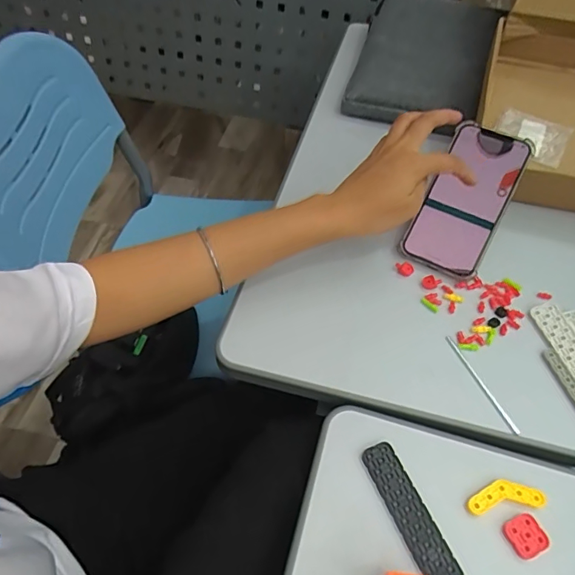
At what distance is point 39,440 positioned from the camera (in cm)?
101.2

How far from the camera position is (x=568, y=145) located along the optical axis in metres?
0.591

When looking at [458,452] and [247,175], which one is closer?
[458,452]

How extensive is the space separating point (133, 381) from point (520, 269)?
19.81 inches

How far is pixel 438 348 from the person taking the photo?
43.5 centimetres

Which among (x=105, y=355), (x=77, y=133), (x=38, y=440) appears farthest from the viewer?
(x=38, y=440)

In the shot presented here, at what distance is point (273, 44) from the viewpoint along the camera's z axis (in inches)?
44.79

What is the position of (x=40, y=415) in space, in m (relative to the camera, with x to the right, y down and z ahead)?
(-0.534, 0.278, 1.018)

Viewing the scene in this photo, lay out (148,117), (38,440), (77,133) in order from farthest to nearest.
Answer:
(148,117) → (38,440) → (77,133)

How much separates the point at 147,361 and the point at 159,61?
894 mm

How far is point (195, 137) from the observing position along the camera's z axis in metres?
1.648

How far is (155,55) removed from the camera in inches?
46.43

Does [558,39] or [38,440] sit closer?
[558,39]

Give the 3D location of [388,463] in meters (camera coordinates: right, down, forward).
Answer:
(0.078, 0.136, 0.363)

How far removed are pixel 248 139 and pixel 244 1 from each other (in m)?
0.697

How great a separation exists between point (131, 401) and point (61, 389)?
219mm

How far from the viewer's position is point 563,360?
1.389 ft

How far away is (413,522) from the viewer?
339mm

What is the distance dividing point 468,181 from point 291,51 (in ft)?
2.799

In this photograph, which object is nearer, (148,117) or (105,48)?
(105,48)

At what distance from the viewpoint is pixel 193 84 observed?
47.90 inches

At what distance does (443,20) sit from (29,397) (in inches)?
41.65

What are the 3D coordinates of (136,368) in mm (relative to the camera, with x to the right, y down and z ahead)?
(-212, 113, 658)
